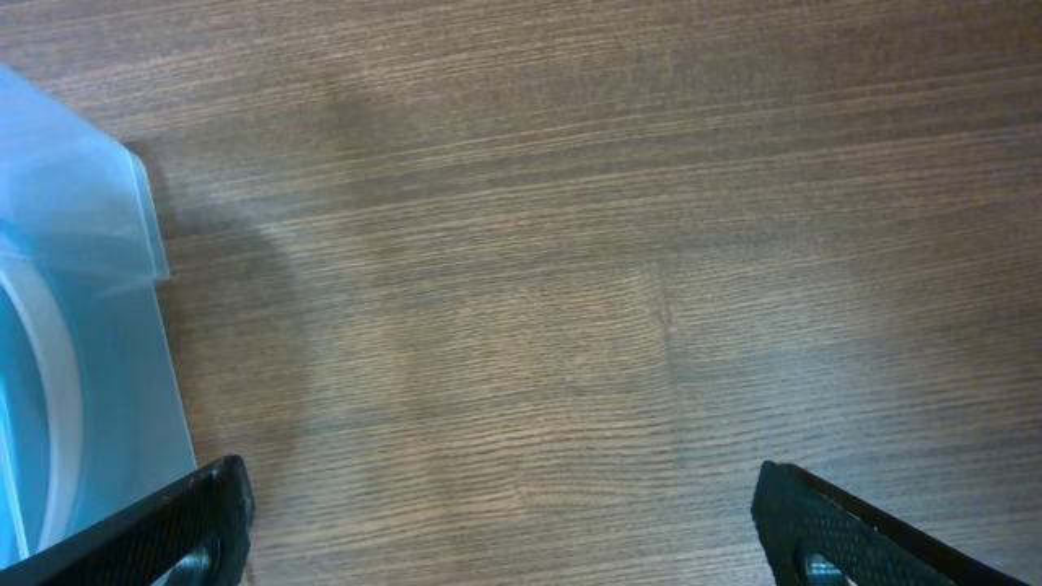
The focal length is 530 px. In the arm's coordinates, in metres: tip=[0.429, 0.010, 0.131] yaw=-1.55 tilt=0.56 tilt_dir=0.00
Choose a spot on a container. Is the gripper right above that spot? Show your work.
Container: at (95, 441)
Where the gripper would land: (513, 411)
Gap right in the picture ≈ -0.140 m
Gap up in the picture ≈ -0.005 m
Picture right, in the arm's axes = (cos(yaw), sin(yaw)) = (cos(-1.55), sin(-1.55)) = (0.021, -1.000)
Picture up, in the arm's axes = (-sin(yaw), cos(yaw)) = (1.000, 0.021)
Move = gap right × picture right + gap up × picture up = -0.140 × (0.021, -1.000) + (-0.005) × (1.000, 0.021) = (-0.008, 0.140) m
Goal = tip + move = (0.429, 0.010) + (-0.008, 0.140) = (0.421, 0.150) m
Length of the move = √((-0.008)² + 0.140²) = 0.140 m
Lined up (within 0.02 m)? 0.140 ≥ 0.02, so no
